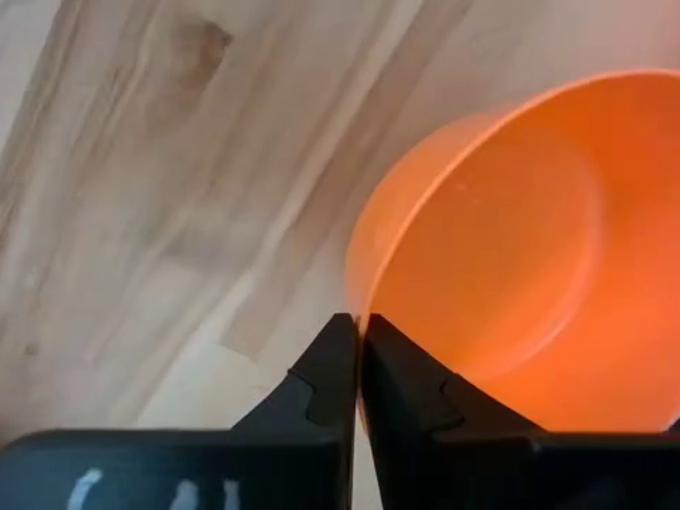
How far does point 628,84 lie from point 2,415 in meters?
0.227

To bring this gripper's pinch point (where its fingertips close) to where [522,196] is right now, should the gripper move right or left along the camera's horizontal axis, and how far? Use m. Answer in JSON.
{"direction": "right", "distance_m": 0.052}

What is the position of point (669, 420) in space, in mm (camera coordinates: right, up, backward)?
(98, -49, -139)

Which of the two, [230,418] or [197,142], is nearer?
[197,142]

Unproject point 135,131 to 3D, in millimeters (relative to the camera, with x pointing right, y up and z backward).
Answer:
(-63, 38, -137)

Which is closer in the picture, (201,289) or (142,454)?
(142,454)

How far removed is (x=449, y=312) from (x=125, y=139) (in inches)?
4.64

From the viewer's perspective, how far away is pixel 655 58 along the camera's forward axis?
16.4cm

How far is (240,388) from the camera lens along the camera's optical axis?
0.183 meters

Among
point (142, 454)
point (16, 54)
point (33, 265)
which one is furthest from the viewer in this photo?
point (33, 265)

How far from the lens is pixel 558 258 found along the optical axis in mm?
159

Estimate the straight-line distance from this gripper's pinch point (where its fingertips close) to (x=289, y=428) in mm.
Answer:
54

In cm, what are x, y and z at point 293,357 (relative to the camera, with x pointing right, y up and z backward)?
(-1.9, -4.1, -18.2)

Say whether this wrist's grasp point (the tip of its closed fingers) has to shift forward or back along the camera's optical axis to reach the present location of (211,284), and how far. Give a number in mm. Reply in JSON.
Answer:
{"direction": "forward", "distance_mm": 52}

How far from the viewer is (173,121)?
13.8 cm

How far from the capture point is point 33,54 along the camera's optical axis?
123mm

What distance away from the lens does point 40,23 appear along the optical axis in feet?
0.396

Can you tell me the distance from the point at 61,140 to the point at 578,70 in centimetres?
17.0

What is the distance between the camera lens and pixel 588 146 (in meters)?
0.140

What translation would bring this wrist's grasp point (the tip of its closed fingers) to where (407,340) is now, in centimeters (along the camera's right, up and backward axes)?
(0.8, 0.3, 1.9)

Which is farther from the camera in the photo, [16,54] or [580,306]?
[580,306]

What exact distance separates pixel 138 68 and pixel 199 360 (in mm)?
104

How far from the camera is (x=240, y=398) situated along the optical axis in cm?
18.5

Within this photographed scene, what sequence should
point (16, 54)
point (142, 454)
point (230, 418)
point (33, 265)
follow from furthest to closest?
point (230, 418)
point (33, 265)
point (16, 54)
point (142, 454)

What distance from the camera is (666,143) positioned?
129mm

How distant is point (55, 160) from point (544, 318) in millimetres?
169
